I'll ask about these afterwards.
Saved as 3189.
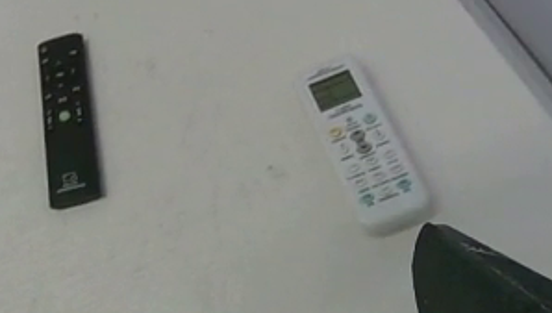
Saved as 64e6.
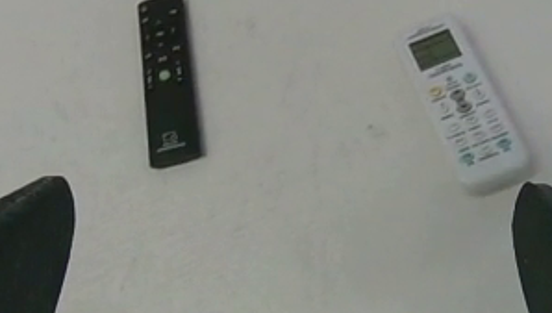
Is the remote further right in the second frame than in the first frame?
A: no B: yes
B
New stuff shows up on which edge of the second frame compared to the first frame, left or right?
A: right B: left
B
